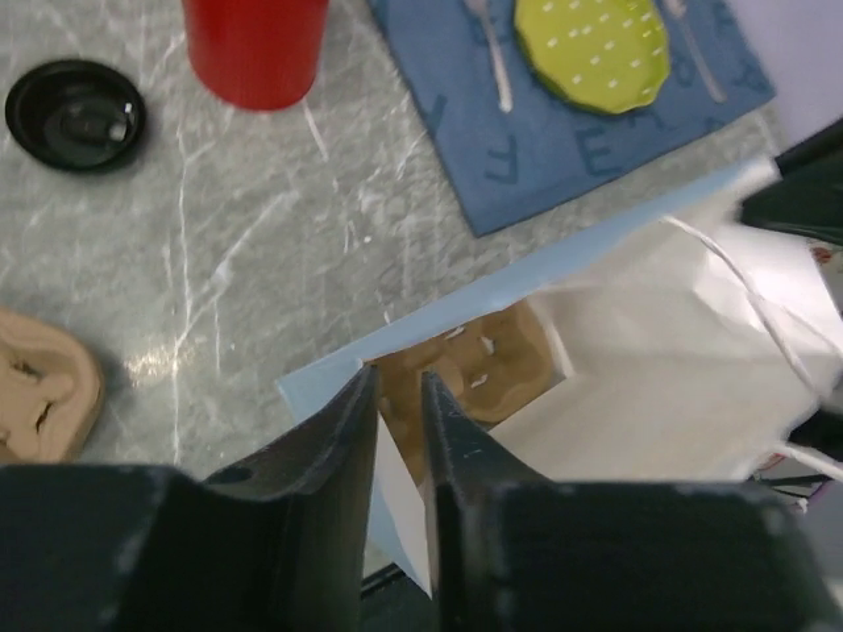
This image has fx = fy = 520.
the round black lid near [74, 112] lateral position vs fingertips ... 10.1 in left.
fingertip plane to the brown cup carrier near [50, 381] ... 3.8 in.
end effector to the round black lid near [74, 112] axial ... 11.0 in.
the brown cup carrier near [50, 381] left/right of gripper ... Left.
